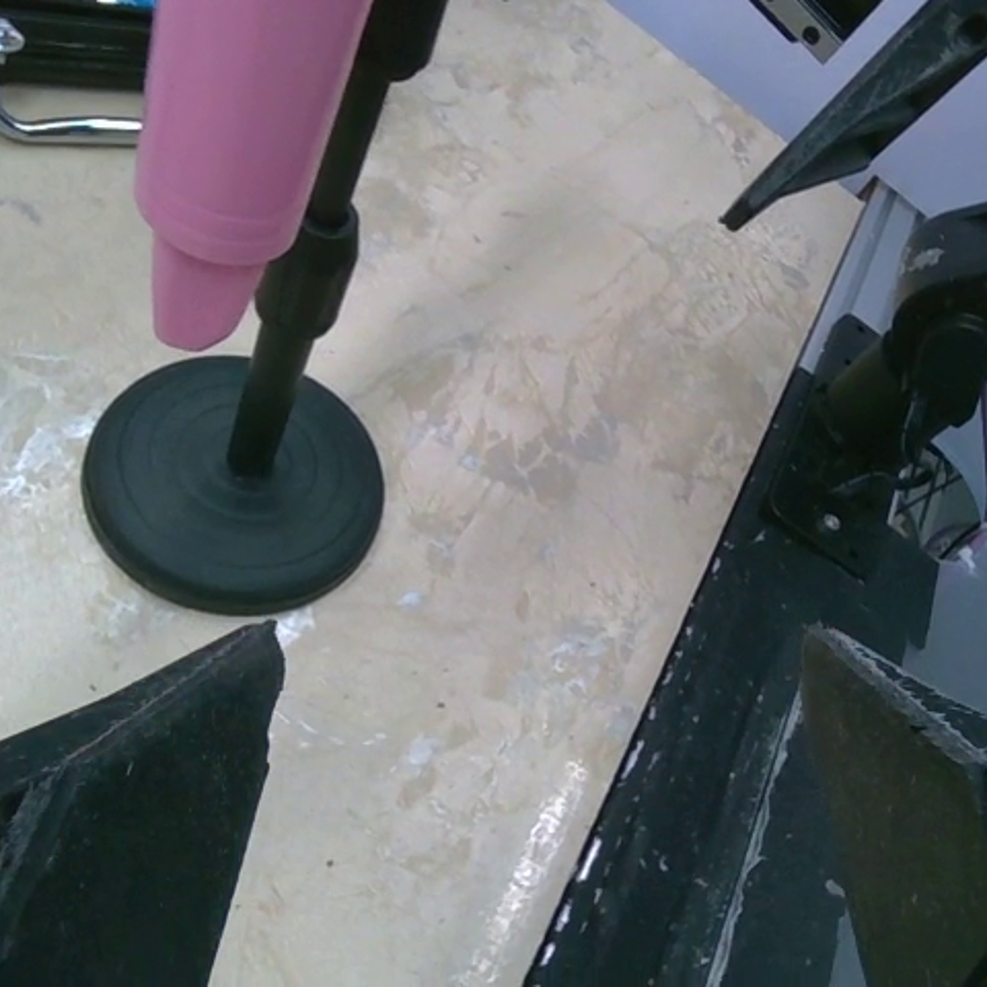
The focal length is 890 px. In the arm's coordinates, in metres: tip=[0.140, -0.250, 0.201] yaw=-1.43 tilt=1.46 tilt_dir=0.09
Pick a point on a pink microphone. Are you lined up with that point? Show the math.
Pink microphone: pixel (249, 56)
Going straight down, the gripper lands at: (316, 872)
Gap right in the image ~ -0.068 m
Gap up in the image ~ 0.077 m
Image right, in the arm's axes = (cos(yaw), sin(yaw)) = (cos(-1.43), sin(-1.43)) = (0.140, -0.990)
Image up, in the arm's axes = (-sin(yaw), cos(yaw)) = (0.990, 0.140)
Move = gap right * image right + gap up * image up = -0.068 * (0.140, -0.990) + 0.077 * (0.990, 0.140) = (0.067, 0.078) m
Goal = tip + move = (0.140, -0.250) + (0.067, 0.078) = (0.207, -0.172) m
Length of the move = sqrt(0.067**2 + 0.078**2) = 0.103 m
Lined up (within 0.02 m)? 0.103 >= 0.02, so no
